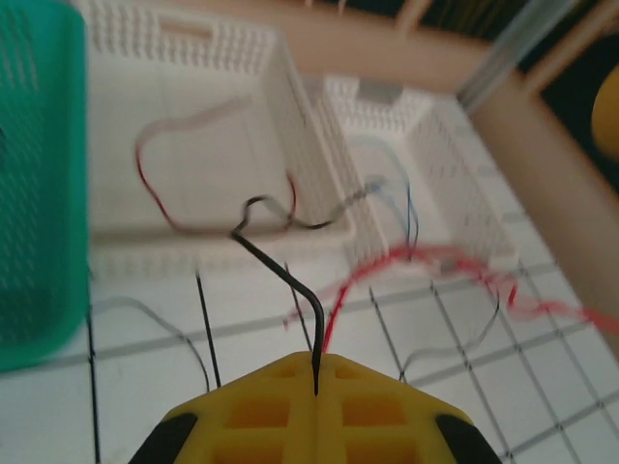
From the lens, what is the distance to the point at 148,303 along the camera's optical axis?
1.179ft

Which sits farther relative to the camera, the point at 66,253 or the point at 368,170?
the point at 368,170

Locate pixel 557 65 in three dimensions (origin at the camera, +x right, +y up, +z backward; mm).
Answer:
(449, 303, -679)

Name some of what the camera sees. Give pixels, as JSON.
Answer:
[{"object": "thin black cable", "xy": [278, 269]}]

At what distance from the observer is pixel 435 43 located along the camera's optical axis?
0.686m

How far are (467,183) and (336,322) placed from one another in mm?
290

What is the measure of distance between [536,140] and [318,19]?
0.468 m

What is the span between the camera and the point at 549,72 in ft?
2.268

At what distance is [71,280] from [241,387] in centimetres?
22.2

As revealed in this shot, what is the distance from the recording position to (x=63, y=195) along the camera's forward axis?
0.293 m

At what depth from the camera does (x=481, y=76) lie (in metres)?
0.783

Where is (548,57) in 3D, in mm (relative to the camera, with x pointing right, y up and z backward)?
(440, 322, -691)

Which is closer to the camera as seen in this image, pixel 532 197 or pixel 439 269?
pixel 439 269

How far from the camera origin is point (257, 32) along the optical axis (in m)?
0.516

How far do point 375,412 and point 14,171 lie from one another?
0.433 m

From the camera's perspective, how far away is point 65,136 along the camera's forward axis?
12.66 inches

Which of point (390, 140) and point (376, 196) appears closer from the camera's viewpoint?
point (376, 196)

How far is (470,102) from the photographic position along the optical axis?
2.694ft
